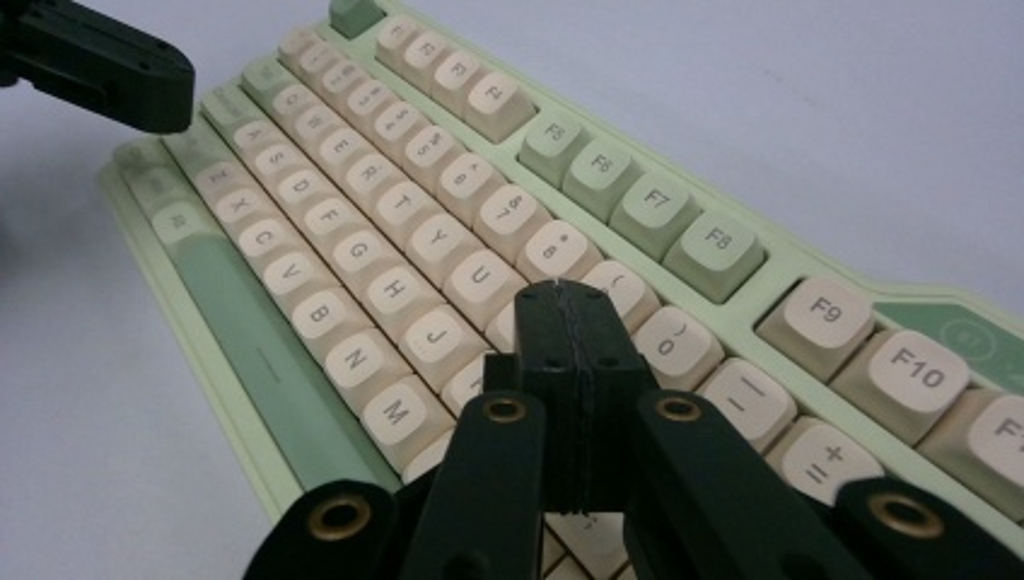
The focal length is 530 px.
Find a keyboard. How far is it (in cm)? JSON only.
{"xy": [675, 218], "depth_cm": 13.0}
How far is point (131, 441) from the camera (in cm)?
16.2
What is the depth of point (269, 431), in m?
0.132
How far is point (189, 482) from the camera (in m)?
0.152
